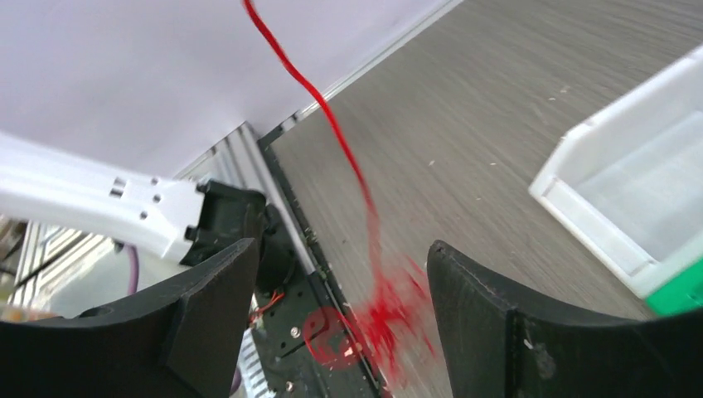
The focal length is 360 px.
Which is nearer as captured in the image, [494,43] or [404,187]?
[404,187]

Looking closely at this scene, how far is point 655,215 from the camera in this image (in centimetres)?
30.1

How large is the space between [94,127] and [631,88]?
698 mm

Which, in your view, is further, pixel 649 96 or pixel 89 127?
pixel 89 127

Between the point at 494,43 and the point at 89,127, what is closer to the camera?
the point at 494,43

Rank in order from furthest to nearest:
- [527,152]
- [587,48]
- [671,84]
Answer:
[587,48]
[527,152]
[671,84]

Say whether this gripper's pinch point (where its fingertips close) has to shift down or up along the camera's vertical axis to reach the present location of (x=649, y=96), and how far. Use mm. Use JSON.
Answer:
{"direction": "up", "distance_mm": 102}

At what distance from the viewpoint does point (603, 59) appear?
0.40 metres

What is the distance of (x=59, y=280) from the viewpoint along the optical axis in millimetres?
661

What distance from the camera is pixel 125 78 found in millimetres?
512

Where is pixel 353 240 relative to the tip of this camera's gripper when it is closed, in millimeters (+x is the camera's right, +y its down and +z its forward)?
(11, 25, 275)

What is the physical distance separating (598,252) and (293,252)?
308 mm

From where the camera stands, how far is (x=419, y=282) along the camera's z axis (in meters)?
0.36

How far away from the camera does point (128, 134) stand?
0.57 metres

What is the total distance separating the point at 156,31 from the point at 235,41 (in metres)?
0.11

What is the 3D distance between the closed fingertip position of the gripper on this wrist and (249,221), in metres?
0.21

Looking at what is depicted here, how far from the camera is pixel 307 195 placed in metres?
0.49

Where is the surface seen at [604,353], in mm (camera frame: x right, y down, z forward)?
(36, 21, 50)

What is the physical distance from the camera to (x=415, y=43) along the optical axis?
54.7 centimetres

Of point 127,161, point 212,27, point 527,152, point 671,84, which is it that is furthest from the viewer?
point 127,161

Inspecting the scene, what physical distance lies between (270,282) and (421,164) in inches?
8.83

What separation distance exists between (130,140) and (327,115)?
1.057ft

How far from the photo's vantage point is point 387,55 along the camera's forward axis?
56.8 cm

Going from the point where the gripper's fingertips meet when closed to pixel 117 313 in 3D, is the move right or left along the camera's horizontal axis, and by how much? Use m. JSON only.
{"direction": "left", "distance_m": 0.043}

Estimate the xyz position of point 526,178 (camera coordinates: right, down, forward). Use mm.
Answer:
(185, -26, 368)

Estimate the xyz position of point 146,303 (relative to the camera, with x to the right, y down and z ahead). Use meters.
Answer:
(-0.045, 0.022, 0.080)
